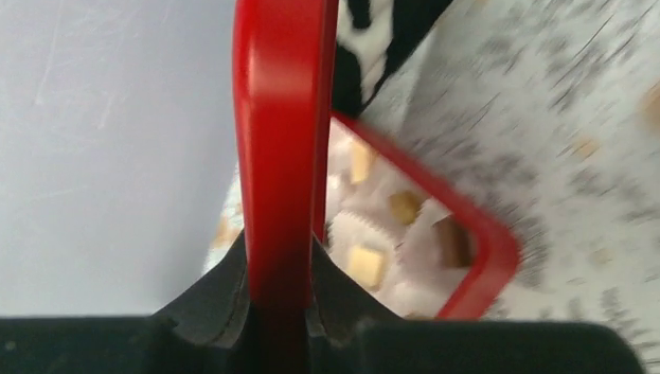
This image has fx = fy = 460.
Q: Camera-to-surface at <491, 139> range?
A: 33.1 cm
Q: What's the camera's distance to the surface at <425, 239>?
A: 33.4 cm
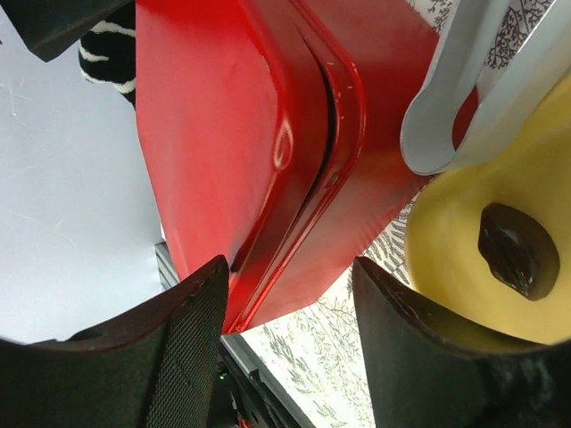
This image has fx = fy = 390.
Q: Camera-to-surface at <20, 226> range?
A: 53.3 cm
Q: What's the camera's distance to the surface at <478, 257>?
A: 13.8 cm
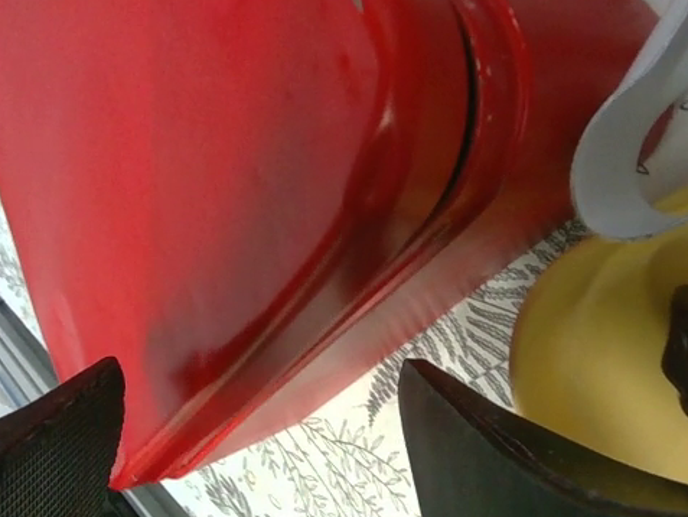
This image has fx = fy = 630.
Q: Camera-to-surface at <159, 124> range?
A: 12.7 cm
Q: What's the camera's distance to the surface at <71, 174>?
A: 16.7 cm
